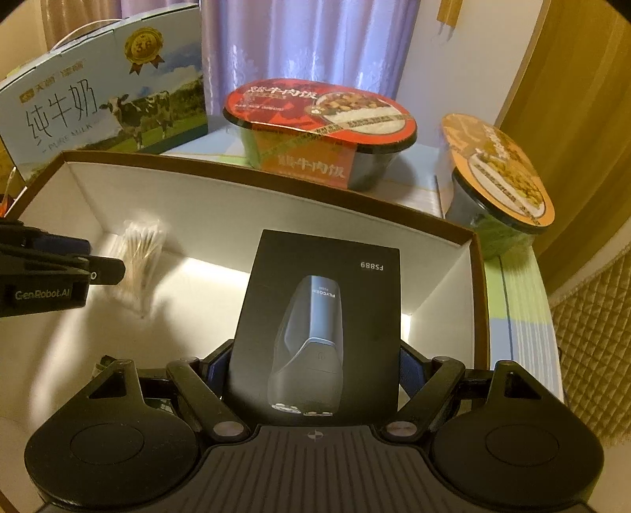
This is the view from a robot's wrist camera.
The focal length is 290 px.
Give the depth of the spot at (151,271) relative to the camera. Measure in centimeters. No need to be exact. 24 centimeters.
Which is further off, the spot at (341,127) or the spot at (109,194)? The spot at (341,127).
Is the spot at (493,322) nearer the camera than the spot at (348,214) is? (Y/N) N.
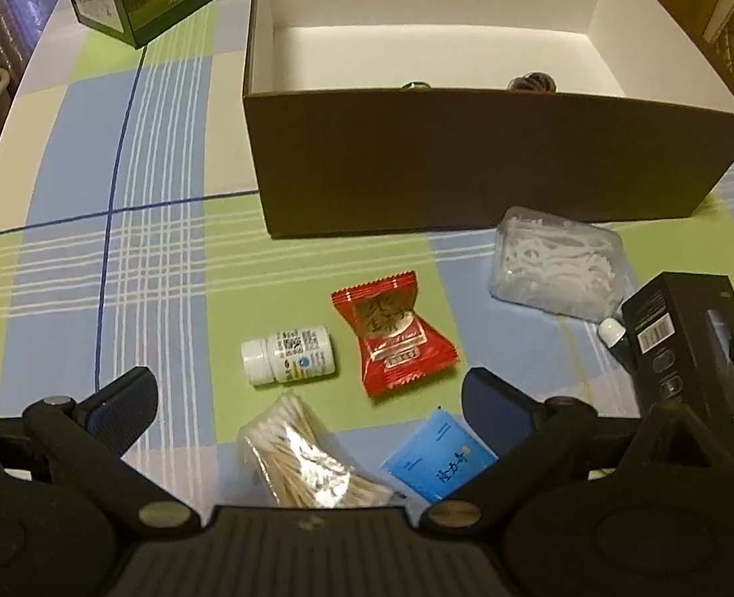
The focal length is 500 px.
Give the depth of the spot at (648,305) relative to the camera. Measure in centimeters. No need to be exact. 25 centimeters.
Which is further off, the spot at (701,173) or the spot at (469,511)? The spot at (701,173).
